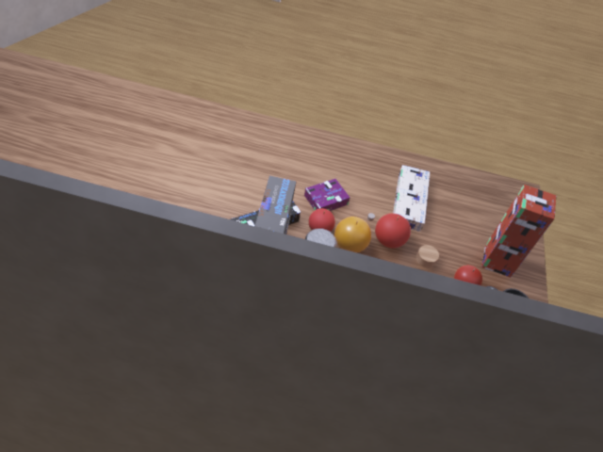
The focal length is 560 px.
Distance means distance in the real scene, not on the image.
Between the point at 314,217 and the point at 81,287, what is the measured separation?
2.202 ft

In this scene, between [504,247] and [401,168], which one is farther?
[401,168]

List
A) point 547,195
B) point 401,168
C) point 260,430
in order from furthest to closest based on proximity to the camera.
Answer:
point 401,168
point 547,195
point 260,430

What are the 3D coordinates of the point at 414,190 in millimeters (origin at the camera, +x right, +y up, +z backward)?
(282, 88, -1409)

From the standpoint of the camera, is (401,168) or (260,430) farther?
(401,168)

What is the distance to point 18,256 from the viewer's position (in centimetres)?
67.4

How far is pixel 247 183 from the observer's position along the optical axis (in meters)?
1.398

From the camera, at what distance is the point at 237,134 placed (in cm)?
150.5

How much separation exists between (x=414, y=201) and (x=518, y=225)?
27.0 centimetres

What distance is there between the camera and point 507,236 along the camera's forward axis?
4.033 ft

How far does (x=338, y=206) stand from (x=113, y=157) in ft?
1.867

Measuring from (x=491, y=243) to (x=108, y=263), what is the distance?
3.097 feet

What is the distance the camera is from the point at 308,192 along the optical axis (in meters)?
1.367

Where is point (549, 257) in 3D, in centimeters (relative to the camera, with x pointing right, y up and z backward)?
(114.2, -14.5, -259.2)

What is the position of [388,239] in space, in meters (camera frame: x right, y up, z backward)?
(0.198, -0.031, -1.280)

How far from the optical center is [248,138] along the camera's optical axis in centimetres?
149.9

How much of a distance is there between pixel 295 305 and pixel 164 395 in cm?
40.2

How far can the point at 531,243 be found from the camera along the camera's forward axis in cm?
121.9

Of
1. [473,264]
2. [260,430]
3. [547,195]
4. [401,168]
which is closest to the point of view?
[260,430]

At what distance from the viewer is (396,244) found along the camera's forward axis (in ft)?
4.218

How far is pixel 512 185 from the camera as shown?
1519 millimetres

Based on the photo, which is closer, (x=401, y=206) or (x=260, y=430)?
(x=260, y=430)

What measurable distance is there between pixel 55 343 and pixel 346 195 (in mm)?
758
